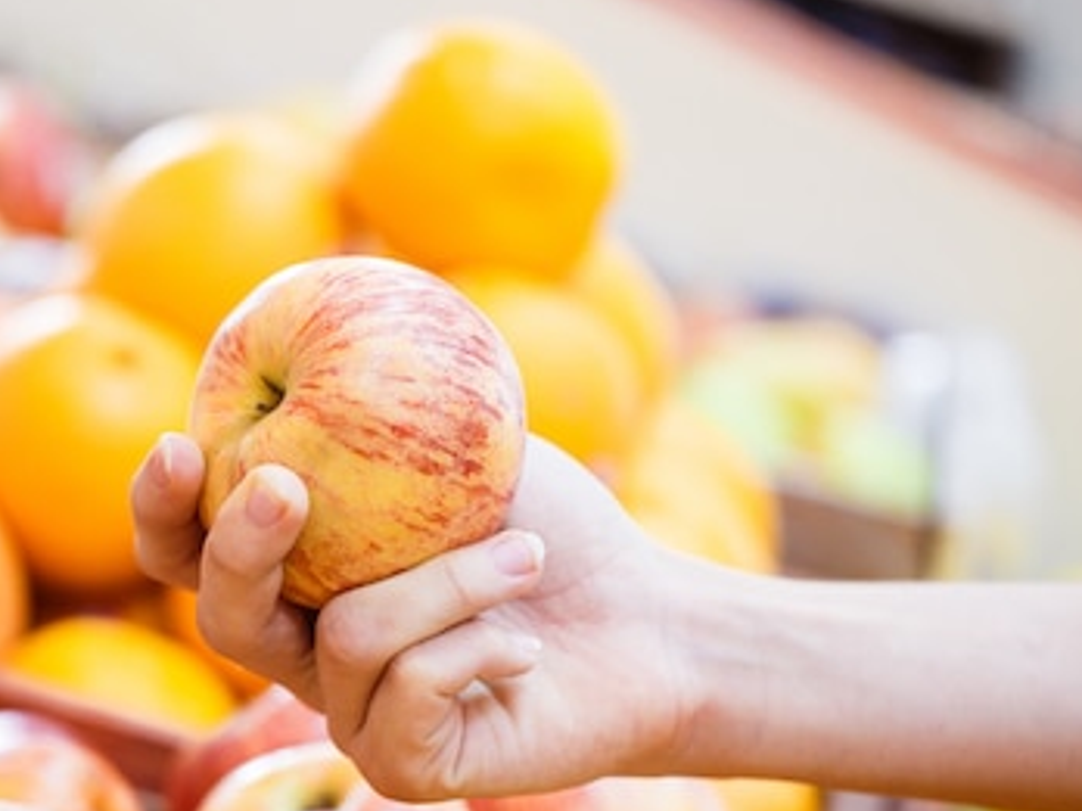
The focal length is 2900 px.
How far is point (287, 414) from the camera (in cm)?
63.1
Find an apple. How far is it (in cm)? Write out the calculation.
Pixel: (365, 414)
Edges: (244, 299), (486, 536)
Size in pixels = sqrt((486 - 244)**2 + (536 - 299)**2) = 339 px
Actual size ~ 7.4 cm
Depth = focal length * actual size / size in pixels = 2900 * 7.4 / 339 = 63.3 cm
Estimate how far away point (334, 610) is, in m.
0.64
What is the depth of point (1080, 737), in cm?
70.4
